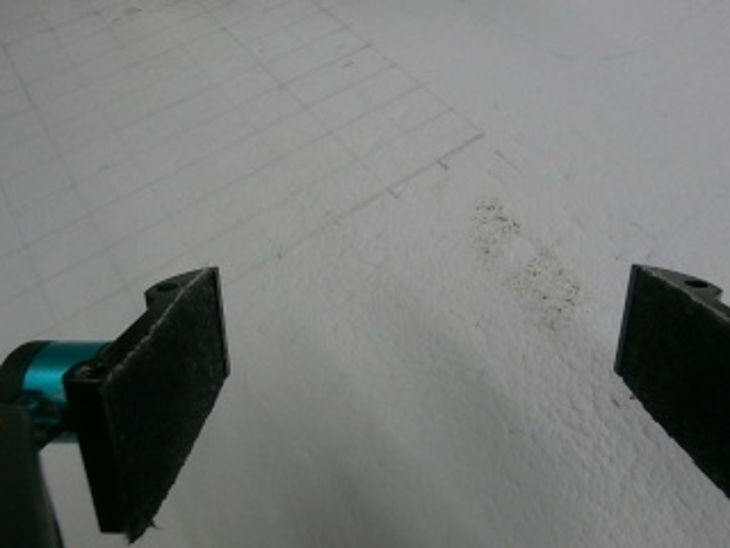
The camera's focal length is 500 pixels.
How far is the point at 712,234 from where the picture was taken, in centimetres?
~16.6 centimetres.

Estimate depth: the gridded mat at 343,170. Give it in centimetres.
~19.1 centimetres.

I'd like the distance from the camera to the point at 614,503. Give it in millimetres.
~123 millimetres.

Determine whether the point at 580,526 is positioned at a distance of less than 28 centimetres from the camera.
Yes.

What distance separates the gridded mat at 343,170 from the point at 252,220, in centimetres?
~4.0 centimetres.

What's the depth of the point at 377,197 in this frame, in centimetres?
~18.3 centimetres.

